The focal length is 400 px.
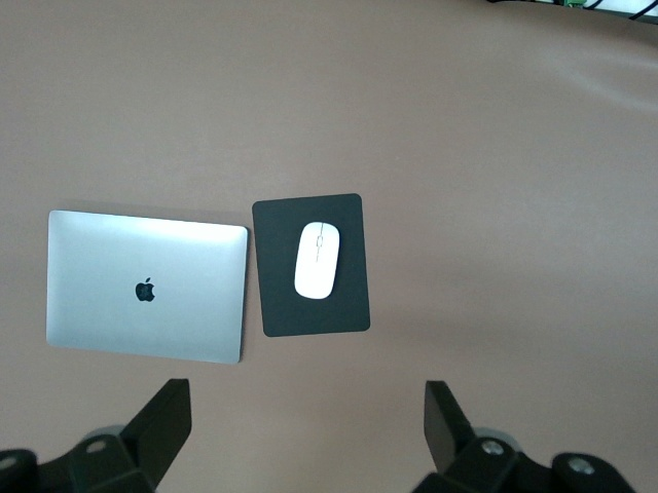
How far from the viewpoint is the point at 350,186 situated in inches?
23.32

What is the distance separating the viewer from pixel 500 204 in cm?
59.2

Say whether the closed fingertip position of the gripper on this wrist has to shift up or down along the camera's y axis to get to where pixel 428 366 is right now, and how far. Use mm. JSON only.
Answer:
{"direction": "down", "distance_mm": 116}

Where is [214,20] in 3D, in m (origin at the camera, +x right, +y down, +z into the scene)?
(-0.172, -0.337, 0.576)

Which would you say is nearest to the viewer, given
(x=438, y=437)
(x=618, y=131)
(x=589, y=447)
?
(x=438, y=437)

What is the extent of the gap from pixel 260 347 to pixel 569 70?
616 mm

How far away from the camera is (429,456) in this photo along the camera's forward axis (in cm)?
62.6

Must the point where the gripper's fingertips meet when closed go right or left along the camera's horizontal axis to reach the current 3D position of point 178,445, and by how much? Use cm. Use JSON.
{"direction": "left", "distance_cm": 4.3}

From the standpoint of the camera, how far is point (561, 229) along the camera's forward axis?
59.4cm

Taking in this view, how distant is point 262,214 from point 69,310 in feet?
1.091

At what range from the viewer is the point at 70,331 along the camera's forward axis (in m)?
0.608

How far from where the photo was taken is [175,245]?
0.591m

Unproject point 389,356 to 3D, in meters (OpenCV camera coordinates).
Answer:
(0.088, 0.163, 0.613)

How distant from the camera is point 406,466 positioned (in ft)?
2.058

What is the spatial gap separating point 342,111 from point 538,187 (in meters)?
0.311

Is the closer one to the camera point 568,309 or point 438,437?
point 438,437

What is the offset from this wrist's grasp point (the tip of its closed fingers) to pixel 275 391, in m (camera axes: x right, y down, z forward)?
(-0.079, 0.158, 0.456)

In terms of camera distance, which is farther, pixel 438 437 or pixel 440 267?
pixel 440 267

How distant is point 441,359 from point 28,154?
0.700 meters

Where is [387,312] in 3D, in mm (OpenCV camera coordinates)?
(83, 94, 607)

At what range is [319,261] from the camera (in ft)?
1.924

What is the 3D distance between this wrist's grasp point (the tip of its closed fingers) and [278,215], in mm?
453

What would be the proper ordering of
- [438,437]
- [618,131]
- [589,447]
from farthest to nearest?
1. [589,447]
2. [618,131]
3. [438,437]

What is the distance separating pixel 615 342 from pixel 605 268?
4.58 inches

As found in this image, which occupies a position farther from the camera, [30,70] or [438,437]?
[30,70]

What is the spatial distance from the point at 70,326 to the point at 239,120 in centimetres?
40.7

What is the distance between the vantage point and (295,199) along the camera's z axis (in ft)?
1.951
